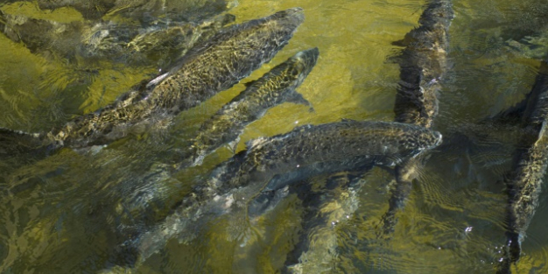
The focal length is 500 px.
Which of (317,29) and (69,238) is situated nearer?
(69,238)

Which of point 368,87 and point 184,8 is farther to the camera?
point 184,8

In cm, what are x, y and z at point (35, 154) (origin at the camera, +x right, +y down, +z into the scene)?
(-232, 17, 484)

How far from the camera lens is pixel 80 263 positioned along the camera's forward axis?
4.08m

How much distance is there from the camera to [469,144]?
5.27 meters

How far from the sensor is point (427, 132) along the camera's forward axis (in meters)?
4.96

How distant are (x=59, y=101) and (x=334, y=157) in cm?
325

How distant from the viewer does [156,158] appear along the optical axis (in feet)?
16.4

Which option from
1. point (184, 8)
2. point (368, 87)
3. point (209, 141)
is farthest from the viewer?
point (184, 8)

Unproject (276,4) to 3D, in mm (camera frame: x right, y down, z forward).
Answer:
(32, -1943, 7336)

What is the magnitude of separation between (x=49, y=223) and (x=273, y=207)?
77.9 inches

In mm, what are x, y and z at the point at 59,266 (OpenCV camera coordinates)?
(-1749, 1054, 4059)

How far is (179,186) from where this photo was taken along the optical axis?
15.5ft

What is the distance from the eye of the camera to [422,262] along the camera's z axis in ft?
14.0

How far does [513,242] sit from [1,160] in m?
4.78

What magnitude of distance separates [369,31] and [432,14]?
901mm

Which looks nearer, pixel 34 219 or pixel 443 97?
pixel 34 219

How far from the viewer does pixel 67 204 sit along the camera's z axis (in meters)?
4.53

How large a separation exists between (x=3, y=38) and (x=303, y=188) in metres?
4.52

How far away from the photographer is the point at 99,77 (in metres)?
6.01

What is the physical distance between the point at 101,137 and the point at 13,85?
1.64 m

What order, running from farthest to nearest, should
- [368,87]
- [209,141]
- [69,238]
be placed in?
[368,87]
[209,141]
[69,238]

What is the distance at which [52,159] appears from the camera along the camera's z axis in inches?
191
